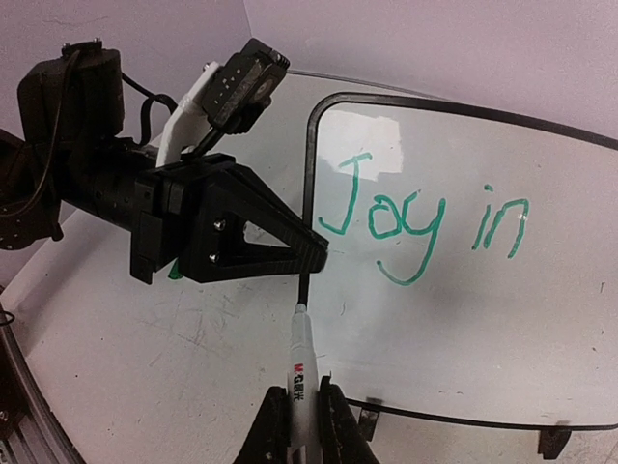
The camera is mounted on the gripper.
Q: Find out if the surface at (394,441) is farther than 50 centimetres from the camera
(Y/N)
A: N
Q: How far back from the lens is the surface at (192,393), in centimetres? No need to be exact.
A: around 27 centimetres
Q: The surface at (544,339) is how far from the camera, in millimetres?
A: around 168 millimetres
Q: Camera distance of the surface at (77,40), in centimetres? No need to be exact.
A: around 39 centimetres
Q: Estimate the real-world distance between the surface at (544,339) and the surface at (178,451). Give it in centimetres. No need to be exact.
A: around 30 centimetres
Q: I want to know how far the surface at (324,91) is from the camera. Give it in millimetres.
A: around 583 millimetres
